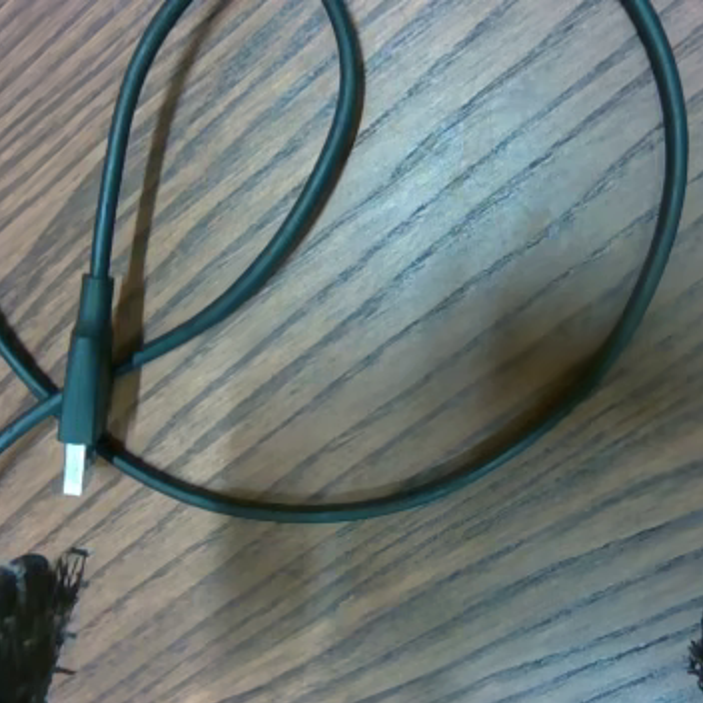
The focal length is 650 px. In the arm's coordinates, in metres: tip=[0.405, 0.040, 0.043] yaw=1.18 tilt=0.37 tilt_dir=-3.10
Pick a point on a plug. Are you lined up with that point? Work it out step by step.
Plug: pixel (86, 390)
Spot straight below the gripper: (430, 493)
Offset right in the picture ≈ -0.076 m
Offset up in the picture ≈ 0.023 m
Picture right, in the arm's axes = (cos(yaw), sin(yaw)) = (cos(1.18), sin(1.18)) = (0.381, 0.925)
Picture up, in the arm's axes = (-sin(yaw), cos(yaw)) = (-0.925, 0.381)
Move = offset right × picture right + offset up × picture up = -0.076 × (0.381, 0.925) + 0.023 × (-0.925, 0.381) = (-0.050, -0.062) m
Goal = tip + move = (0.405, 0.040) + (-0.050, -0.062) = (0.355, -0.022) m
Length of the move = √((-0.050)² + (-0.062)²) = 0.080 m
Lined up (within 0.02 m)? 0.080 ≥ 0.02, so no
